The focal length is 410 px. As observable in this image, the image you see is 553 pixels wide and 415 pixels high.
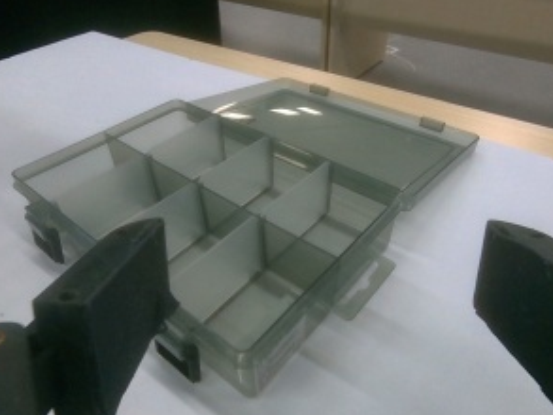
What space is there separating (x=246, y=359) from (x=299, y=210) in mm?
108

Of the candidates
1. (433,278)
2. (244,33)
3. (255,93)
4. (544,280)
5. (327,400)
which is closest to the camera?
(544,280)

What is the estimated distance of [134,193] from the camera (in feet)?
0.872

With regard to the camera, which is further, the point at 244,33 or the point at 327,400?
the point at 244,33

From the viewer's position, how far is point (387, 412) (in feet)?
0.573

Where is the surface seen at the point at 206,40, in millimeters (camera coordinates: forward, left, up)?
(1423, 239, 575)

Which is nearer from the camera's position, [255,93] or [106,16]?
[255,93]

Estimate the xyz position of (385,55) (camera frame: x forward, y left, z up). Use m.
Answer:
(2.272, -0.608, 0.842)

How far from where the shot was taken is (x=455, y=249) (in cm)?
24.8

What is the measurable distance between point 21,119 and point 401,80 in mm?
1964

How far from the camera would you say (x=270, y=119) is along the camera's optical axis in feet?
1.225

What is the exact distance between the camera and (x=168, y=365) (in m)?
0.196

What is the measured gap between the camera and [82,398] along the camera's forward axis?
0.067 metres

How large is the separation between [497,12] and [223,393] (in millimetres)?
1591

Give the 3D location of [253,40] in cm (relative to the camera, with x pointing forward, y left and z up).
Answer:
(250.7, 13.6, 101.4)

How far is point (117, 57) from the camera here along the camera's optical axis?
1.679 feet

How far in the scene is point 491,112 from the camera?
1795 mm

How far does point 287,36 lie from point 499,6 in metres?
1.427

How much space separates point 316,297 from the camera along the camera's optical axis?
17.7 cm

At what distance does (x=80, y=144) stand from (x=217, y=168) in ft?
0.335

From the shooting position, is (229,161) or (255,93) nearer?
(229,161)

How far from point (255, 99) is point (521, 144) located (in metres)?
0.254

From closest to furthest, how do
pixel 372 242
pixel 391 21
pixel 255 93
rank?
pixel 372 242 < pixel 255 93 < pixel 391 21
